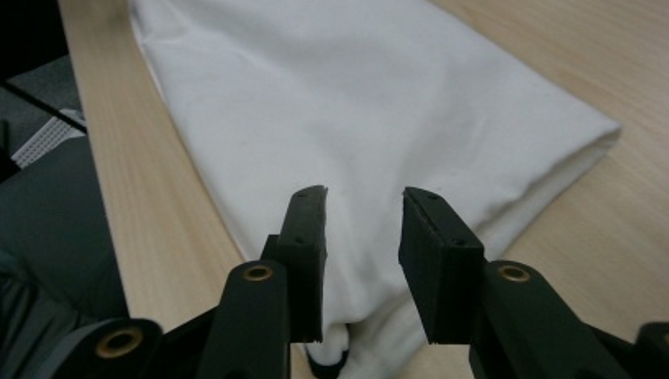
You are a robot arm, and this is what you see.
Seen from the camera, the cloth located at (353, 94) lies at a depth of 19.3 centimetres.
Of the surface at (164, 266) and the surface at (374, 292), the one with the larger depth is the surface at (164, 266).
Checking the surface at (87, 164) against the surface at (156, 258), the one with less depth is the surface at (156, 258).
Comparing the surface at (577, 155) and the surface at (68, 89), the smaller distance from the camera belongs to the surface at (577, 155).
